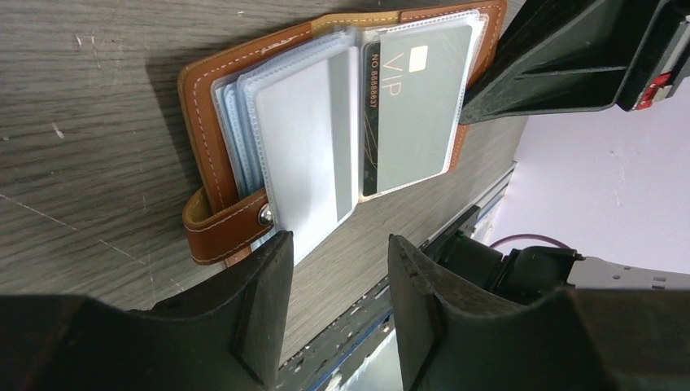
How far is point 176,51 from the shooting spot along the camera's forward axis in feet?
0.324

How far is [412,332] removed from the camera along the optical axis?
9.5 centimetres

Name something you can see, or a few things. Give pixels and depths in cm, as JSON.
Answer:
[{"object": "grey VIP card", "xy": [419, 106], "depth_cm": 17.0}]

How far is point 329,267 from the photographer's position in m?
0.227

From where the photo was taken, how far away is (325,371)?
0.290 m

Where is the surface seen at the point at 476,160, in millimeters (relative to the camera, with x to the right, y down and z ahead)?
(157, -45, 417)

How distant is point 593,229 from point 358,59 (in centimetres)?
64.3

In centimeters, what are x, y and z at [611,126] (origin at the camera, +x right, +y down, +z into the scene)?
(41.5, -11.0, 54.0)

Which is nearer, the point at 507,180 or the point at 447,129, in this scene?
the point at 447,129

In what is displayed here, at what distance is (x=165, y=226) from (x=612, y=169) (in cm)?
66.1

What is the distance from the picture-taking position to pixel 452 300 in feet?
0.249

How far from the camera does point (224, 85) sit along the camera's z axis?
0.102 meters

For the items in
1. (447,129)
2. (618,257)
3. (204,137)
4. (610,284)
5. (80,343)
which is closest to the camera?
(80,343)

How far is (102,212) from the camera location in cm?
10.0

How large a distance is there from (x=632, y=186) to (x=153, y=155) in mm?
678

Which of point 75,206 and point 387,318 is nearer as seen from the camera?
point 75,206

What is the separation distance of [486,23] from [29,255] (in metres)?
0.189

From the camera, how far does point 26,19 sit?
0.073 metres
